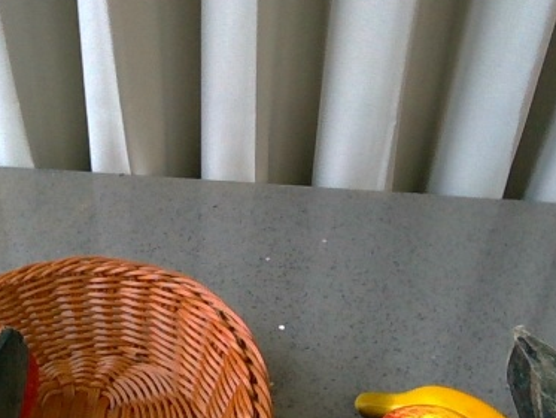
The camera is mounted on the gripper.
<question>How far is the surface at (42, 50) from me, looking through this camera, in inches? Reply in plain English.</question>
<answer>In camera coordinates, the surface at (42, 50) has a depth of 24.7 in.</answer>
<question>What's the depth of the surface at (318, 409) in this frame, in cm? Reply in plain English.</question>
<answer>Along the camera's viewing axis, the surface at (318, 409) is 41.1 cm out.</answer>
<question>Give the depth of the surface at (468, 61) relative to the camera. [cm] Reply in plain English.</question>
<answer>In camera coordinates, the surface at (468, 61) has a depth of 64.4 cm.</answer>
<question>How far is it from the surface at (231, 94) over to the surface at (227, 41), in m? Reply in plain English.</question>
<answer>Between the surface at (231, 94) and the surface at (227, 41), the distance is 0.058 m.</answer>
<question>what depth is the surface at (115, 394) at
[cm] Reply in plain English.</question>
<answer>Relative to the camera, the surface at (115, 394) sits at a depth of 38.0 cm.</answer>
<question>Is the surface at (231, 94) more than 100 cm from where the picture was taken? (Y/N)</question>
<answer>N</answer>
